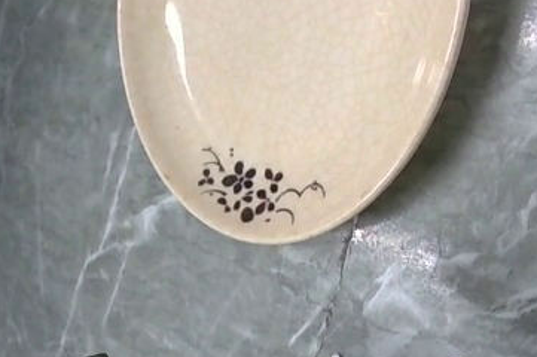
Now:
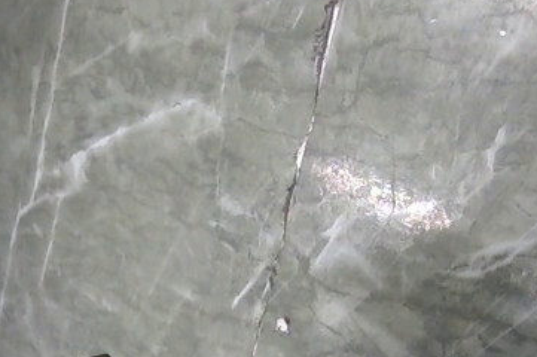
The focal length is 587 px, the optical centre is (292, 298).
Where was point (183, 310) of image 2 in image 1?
[242, 347]
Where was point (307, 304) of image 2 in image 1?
[360, 341]
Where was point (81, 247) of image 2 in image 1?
[146, 291]
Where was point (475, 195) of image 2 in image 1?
[511, 248]
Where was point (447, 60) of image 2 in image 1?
[486, 137]
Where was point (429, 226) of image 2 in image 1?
[471, 274]
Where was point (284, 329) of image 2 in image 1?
out of view
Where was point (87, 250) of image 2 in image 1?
[151, 293]
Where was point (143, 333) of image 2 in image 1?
out of view
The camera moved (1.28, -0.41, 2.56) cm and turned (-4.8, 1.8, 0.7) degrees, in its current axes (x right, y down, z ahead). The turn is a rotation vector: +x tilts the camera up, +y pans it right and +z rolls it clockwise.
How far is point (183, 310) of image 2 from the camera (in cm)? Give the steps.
Match in image 1: (242, 347)
Lens distortion: small
Corrected for the turn = (242, 347) rotated by (4.8, -1.8, -0.7) degrees = (224, 299)
Shift in x = 224 - 183 = 41 px
Pixels from centre = 224 - 292 = -68 px
Depth = (focal length * move right - pixels from centre * move ahead) / shift = (587 * 1.28 - (-68) * 2.56) / 41 = (751.36 - (-174.08)) / 41 = 925.44 / 41 = 22.6 cm
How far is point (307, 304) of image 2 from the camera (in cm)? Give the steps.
Match in image 1: (360, 341)
Lens distortion: small
Corrected for the turn = (360, 341) rotated by (4.8, -1.8, -0.7) degrees = (341, 291)
Shift in x = 341 - 307 = 34 px
Pixels from centre = 341 - 292 = 49 px
Depth = (focal length * move right - pixels from centre * move ahead) / shift = (587 * 1.28 - 49 * 2.56) / 34 = (751.36 - 125.44) / 34 = 625.92 / 34 = 18.4 cm
